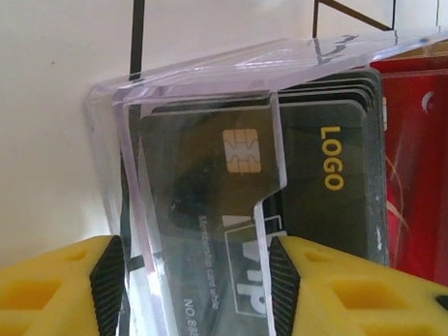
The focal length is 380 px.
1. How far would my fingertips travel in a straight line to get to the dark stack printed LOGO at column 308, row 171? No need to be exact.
0.03 m
